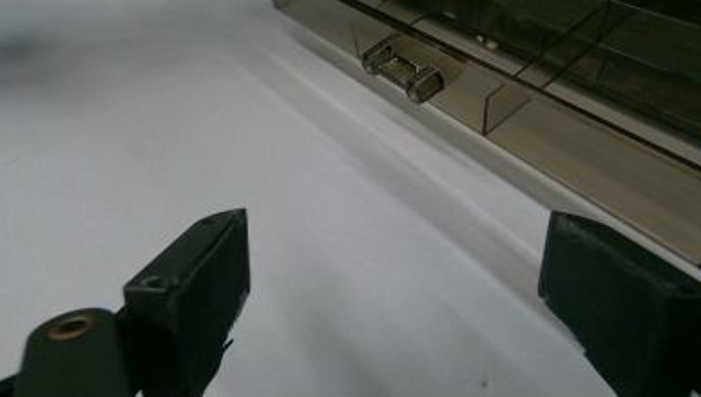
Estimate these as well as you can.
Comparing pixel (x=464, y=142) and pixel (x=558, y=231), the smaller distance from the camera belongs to pixel (x=558, y=231).
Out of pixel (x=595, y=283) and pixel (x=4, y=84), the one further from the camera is pixel (x=4, y=84).
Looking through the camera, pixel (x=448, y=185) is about 16.3 centimeters away.
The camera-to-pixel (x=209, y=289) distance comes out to 7.3 centimeters.
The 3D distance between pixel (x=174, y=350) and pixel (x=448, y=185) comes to 12.5 centimeters.
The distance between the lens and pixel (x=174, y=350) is 6.3 centimeters.
